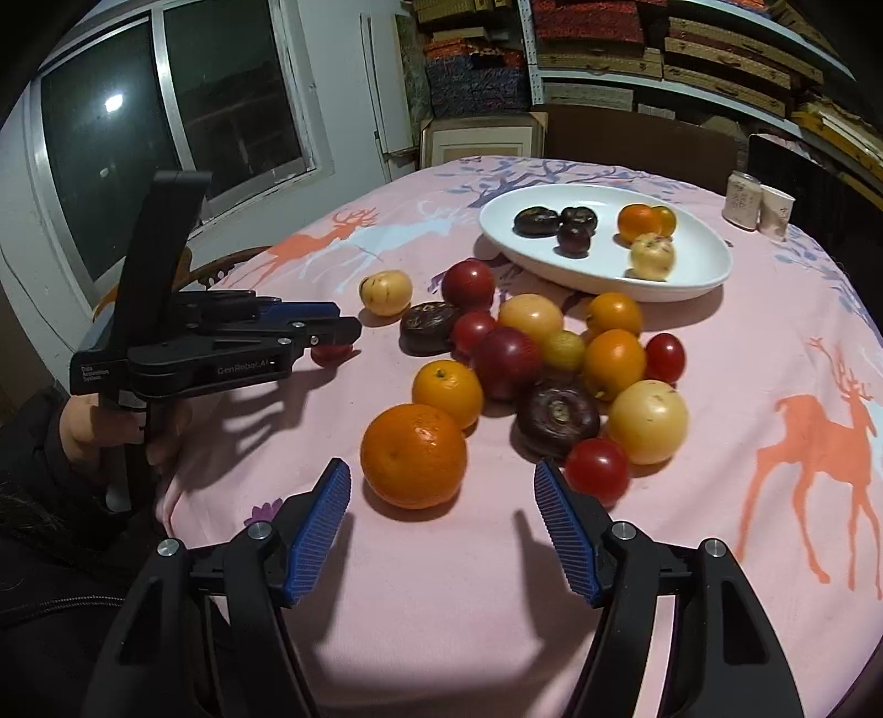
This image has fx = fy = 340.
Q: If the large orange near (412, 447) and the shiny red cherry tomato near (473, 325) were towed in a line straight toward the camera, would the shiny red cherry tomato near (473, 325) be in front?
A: No.
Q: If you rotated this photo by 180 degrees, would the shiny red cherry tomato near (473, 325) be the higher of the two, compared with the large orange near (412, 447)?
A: No.
